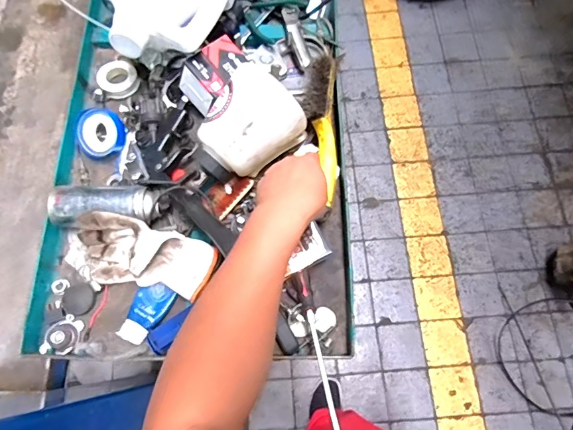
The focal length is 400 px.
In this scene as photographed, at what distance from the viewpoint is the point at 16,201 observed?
1.411 meters

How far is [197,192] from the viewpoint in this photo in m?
0.566

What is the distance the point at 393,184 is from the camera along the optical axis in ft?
5.139

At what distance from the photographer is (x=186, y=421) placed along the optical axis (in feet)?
0.957

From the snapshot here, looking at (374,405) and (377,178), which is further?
(377,178)

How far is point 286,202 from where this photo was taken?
0.410m

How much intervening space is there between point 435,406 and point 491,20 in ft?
5.434

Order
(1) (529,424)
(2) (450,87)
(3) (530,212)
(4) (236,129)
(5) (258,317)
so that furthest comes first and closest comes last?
1. (2) (450,87)
2. (3) (530,212)
3. (1) (529,424)
4. (4) (236,129)
5. (5) (258,317)

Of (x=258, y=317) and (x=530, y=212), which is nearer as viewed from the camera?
(x=258, y=317)

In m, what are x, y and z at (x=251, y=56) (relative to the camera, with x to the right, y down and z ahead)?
(-0.058, -0.265, 0.670)

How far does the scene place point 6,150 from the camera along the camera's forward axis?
1.470 meters

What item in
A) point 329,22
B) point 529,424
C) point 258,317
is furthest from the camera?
point 529,424

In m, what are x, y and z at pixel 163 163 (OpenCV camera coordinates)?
(-0.184, -0.077, 0.600)

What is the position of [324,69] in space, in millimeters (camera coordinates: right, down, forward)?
(57, -216, 597)

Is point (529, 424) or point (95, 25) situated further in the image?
point (529, 424)

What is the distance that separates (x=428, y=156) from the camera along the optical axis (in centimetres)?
159.7

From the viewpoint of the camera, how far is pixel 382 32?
1.808m

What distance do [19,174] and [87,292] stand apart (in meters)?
1.133

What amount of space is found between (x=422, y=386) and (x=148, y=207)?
1.147 metres

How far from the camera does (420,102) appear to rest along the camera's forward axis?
5.561ft

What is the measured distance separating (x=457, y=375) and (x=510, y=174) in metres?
0.789

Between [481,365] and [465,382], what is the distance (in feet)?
0.255

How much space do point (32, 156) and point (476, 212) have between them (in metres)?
1.659
